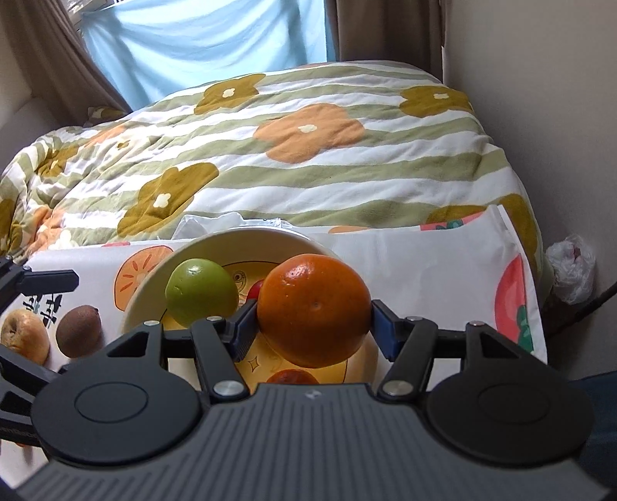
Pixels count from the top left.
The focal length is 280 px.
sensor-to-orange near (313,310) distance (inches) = 4.6
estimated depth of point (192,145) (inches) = 31.1
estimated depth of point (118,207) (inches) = 27.3
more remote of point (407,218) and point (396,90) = point (396,90)
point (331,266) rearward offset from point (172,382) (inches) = 3.0
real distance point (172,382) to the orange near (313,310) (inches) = 2.8
